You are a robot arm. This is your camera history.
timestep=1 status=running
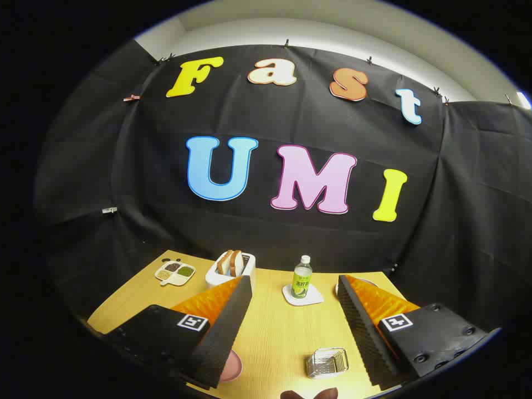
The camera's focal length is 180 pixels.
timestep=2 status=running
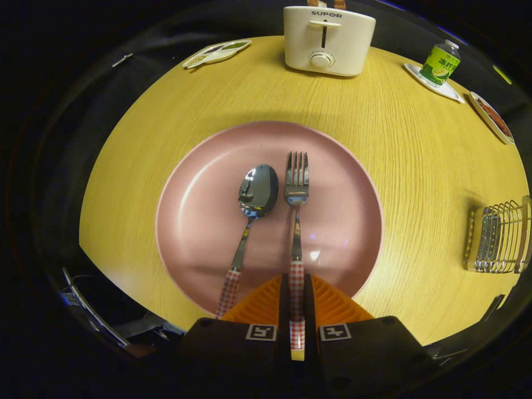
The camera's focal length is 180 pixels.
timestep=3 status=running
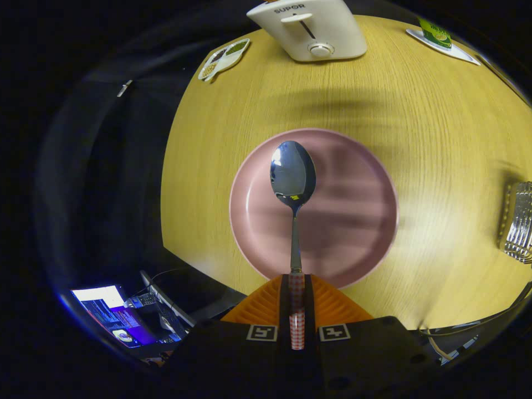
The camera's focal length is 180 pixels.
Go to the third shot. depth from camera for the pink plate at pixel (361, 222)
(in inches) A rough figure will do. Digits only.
7

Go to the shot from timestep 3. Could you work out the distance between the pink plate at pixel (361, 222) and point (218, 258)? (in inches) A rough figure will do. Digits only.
11

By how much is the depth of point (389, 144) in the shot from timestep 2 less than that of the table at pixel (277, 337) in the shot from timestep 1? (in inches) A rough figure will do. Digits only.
8

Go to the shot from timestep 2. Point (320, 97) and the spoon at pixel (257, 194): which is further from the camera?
point (320, 97)

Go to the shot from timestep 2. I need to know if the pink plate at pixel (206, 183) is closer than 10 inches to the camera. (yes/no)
Yes

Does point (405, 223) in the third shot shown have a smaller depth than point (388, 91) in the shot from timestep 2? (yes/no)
Yes

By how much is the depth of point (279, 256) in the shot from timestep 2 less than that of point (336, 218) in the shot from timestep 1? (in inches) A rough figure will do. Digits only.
25

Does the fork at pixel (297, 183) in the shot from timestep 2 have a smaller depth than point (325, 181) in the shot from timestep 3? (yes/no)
Yes

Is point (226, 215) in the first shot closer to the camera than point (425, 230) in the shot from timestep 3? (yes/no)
No

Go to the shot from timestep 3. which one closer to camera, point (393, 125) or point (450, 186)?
point (450, 186)

